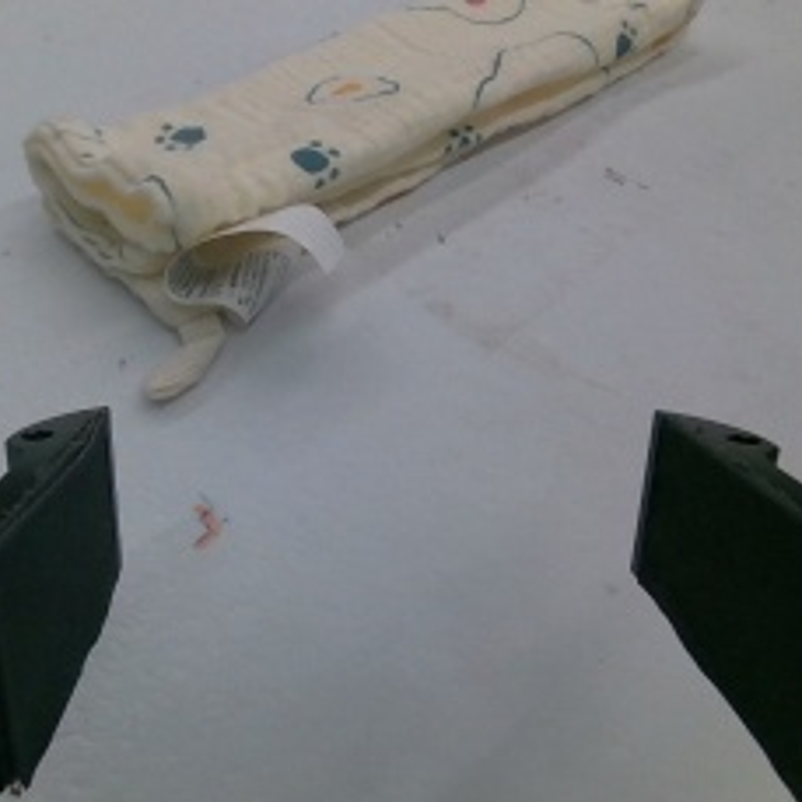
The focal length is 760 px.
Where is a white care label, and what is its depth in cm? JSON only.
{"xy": [229, 271], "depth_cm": 20.2}
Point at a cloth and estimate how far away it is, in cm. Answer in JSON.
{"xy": [348, 120], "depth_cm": 22.4}
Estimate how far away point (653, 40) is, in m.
0.296
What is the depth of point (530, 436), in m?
0.188
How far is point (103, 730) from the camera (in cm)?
14.0
